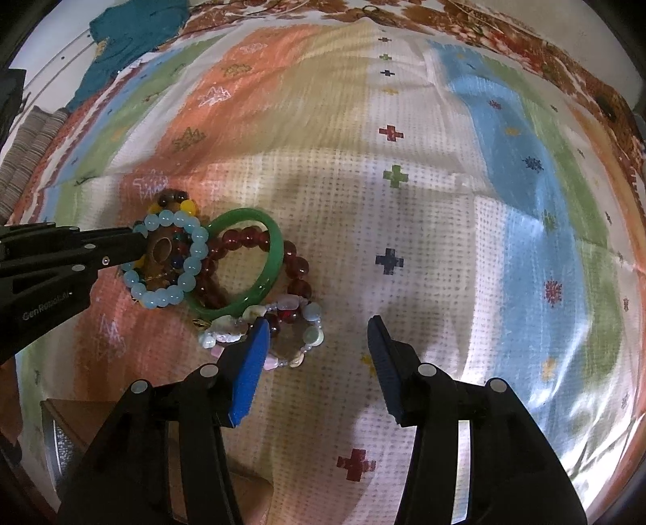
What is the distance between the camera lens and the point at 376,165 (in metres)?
0.15

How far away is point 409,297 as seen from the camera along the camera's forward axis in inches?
5.16

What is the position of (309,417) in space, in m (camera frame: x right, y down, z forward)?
(-0.007, 0.081, 0.114)

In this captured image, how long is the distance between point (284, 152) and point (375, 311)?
0.12 metres

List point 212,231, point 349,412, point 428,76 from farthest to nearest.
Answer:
point 428,76 > point 212,231 > point 349,412

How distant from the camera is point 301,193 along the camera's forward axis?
0.513 feet

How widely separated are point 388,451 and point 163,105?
0.40 metres

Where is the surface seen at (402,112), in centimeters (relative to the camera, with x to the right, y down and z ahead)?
(7.1, -13.3, 18.1)

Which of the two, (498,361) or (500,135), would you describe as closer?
(498,361)

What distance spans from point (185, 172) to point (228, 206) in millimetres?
54

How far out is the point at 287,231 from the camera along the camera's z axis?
152 mm

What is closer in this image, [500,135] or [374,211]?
[374,211]

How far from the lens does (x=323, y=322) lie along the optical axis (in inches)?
5.19

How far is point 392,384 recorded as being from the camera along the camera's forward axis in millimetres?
78

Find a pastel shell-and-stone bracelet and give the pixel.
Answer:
(311, 335)

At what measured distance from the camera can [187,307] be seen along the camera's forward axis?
0.464 feet

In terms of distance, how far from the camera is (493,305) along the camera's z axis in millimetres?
125

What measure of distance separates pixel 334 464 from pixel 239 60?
1.402 feet
